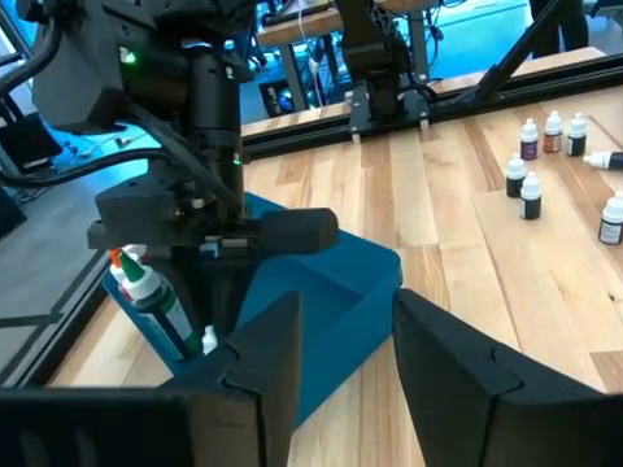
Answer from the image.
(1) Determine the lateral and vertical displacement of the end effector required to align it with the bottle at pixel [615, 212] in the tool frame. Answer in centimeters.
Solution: Right by 24.5 cm, then down by 4.4 cm.
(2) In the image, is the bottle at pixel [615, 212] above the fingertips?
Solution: Yes.
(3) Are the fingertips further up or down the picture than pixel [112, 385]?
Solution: Up.
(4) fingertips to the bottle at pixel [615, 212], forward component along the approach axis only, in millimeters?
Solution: About 241 mm.
